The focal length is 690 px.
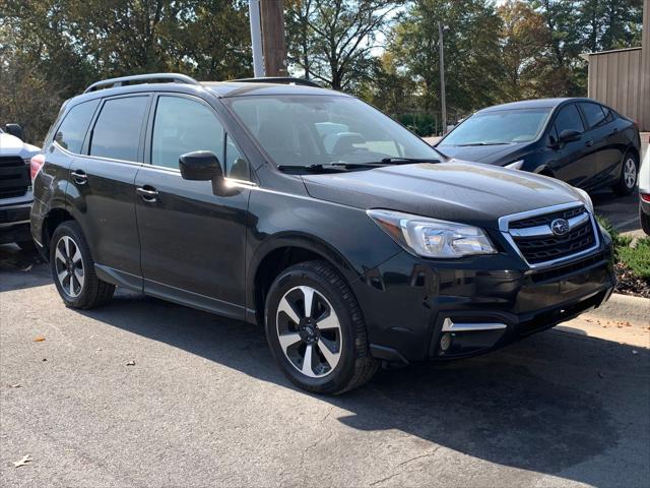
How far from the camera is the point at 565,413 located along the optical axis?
3721mm

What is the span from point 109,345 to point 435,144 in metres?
5.17

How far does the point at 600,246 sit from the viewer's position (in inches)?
161

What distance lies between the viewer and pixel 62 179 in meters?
5.89

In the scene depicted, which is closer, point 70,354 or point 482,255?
point 482,255

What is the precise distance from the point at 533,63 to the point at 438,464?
60.0m

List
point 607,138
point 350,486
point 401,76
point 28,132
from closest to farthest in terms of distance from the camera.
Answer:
point 350,486
point 607,138
point 28,132
point 401,76

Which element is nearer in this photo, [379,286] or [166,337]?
[379,286]

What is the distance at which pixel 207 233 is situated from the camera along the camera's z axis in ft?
14.8

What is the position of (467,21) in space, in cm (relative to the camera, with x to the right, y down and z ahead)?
(1176, -1829, 5712)

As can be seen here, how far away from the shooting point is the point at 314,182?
159 inches

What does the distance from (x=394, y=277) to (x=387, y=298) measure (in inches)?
4.8

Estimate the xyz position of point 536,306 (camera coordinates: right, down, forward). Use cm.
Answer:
(110, 32, 360)

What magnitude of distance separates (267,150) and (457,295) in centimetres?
161

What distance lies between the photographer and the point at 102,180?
539 centimetres

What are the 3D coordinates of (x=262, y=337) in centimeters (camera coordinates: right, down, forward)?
(-47, 70, 523)

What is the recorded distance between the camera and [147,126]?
5.18m

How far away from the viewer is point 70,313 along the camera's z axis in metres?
6.06

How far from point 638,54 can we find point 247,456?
2167 cm

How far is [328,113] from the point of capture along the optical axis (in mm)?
4957

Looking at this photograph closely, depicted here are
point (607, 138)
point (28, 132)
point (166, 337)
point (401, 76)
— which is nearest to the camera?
point (166, 337)

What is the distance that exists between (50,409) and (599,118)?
8121 mm

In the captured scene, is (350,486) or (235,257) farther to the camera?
(235,257)
